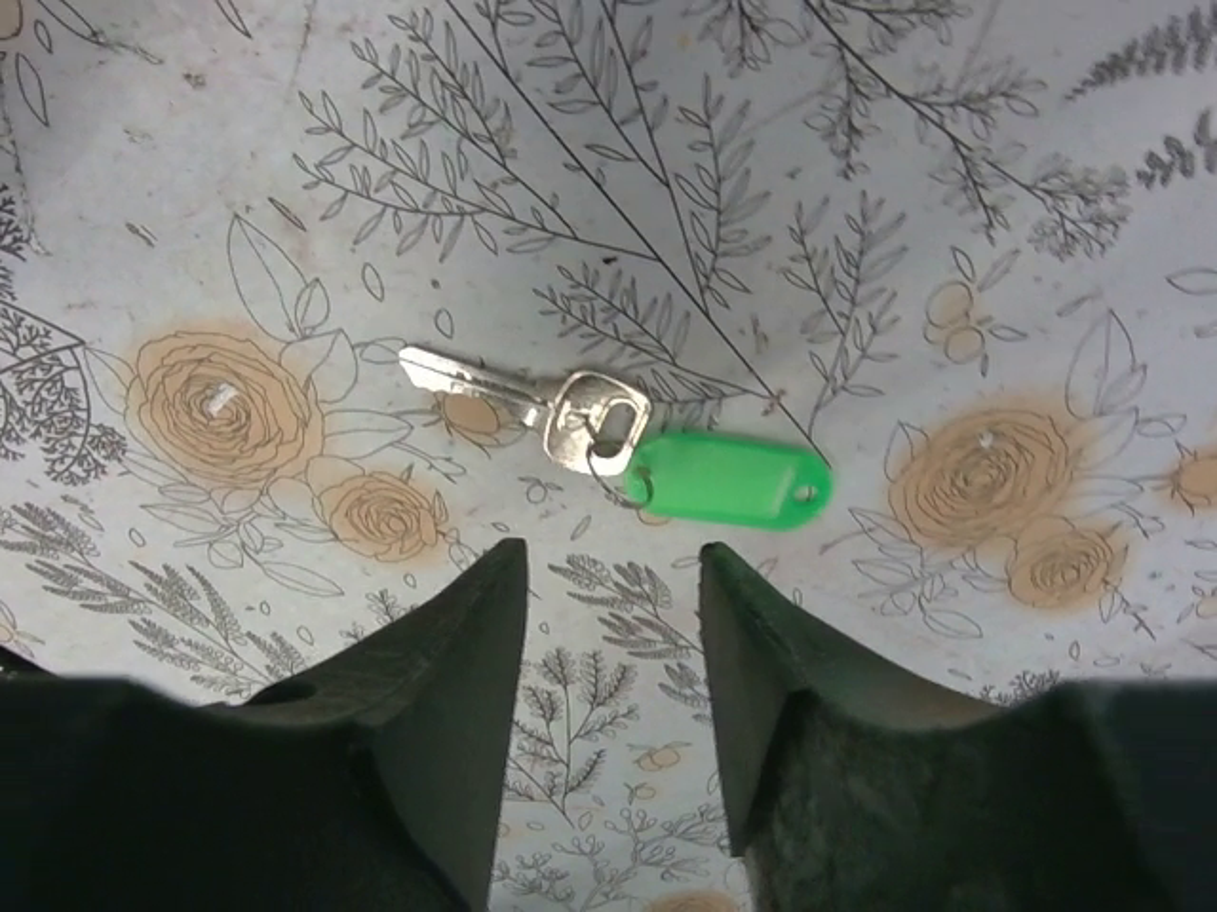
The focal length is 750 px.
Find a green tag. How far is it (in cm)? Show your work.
Position in the image: (691, 475)
Edge pixels: (627, 467), (829, 492)
Size in the image = √((829 - 627)² + (492 - 467)²) = 204 px
Actual size ≈ 4.8 cm
Depth = focal length · actual size / size in the image = 750 · 4.8 / 204 = 17.6 cm
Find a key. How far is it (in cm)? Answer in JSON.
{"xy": [567, 409], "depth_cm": 16.0}
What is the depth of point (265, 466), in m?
0.166
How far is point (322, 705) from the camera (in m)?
0.065
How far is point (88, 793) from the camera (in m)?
0.032
